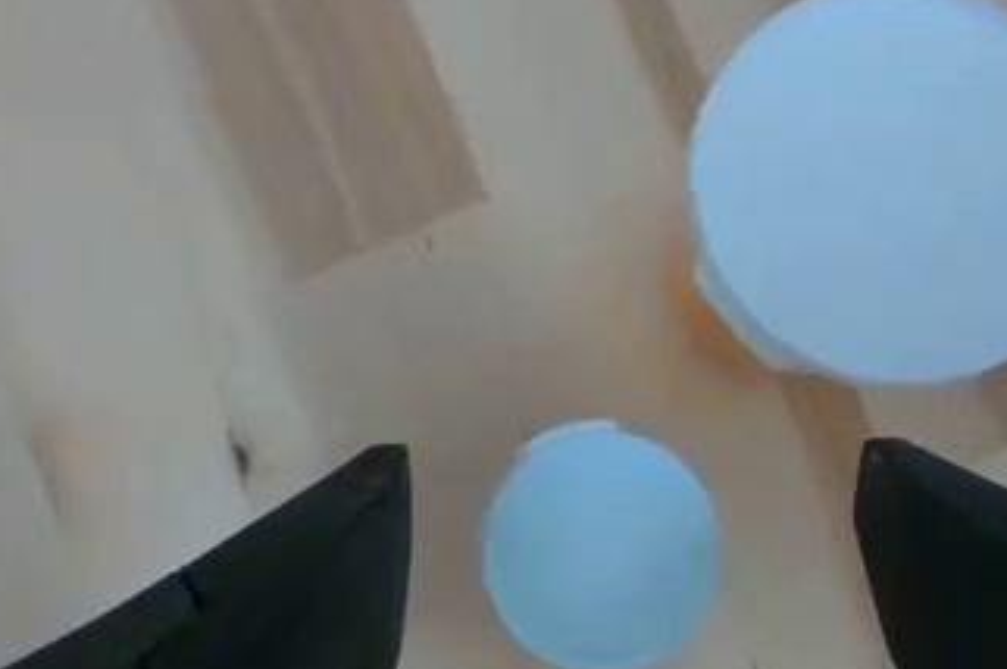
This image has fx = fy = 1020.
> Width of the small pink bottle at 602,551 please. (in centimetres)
Probably around 2.7 centimetres.
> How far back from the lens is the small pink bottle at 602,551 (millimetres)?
About 110 millimetres from the camera.
